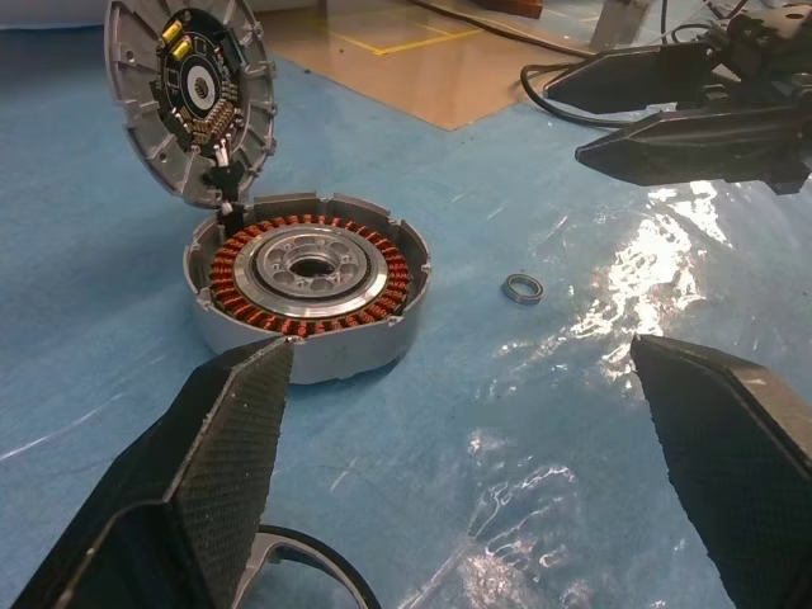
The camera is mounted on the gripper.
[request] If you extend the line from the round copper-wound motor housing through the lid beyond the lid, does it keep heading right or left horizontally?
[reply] left
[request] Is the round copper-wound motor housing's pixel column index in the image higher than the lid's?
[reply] yes
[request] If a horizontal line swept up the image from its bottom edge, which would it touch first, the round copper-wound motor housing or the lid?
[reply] the round copper-wound motor housing
